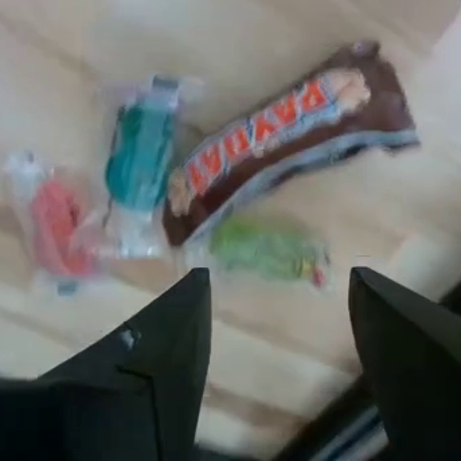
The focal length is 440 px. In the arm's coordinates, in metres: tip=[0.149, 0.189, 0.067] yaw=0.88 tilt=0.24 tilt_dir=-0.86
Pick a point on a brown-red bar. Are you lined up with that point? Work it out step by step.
Brown-red bar: pixel (285, 137)
Where the gripper would land: (287, 160)
Offset right in the picture ≈ -0.002 m
Offset up in the picture ≈ 0.020 m
Picture right, in the arm's axes = (cos(yaw), sin(yaw)) = (cos(0.88), sin(0.88)) = (0.637, 0.771)
Picture up, in the arm's axes = (-sin(yaw), cos(yaw)) = (-0.771, 0.637)
Move = offset right × picture right + offset up × picture up = -0.002 × (0.637, 0.771) + 0.020 × (-0.771, 0.637) = (-0.017, 0.011) m
Goal = tip + move = (0.149, 0.189) + (-0.017, 0.011) = (0.132, 0.200) m
Length of the move = √((-0.017)² + 0.011²) = 0.02025 m
Lined up (within 0.02 m)? 0.02025 ≥ 0.02, so no
